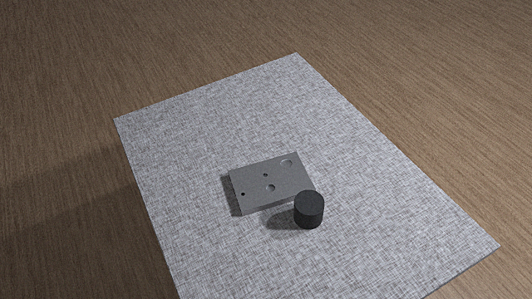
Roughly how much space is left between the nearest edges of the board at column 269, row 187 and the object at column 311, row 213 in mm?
16 mm.

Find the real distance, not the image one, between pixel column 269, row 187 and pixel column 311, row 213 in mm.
127 mm.

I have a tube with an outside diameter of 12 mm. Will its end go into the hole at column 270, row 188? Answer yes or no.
Yes.

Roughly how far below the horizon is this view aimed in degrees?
49 degrees.

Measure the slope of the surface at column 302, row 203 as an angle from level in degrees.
0 degrees.

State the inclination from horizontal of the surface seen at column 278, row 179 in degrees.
0 degrees.

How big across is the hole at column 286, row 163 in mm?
25 mm.

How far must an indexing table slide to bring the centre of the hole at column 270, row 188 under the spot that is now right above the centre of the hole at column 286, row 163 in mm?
71 mm.

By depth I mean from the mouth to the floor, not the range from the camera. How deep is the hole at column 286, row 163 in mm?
4 mm.

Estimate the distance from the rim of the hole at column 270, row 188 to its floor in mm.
8 mm.

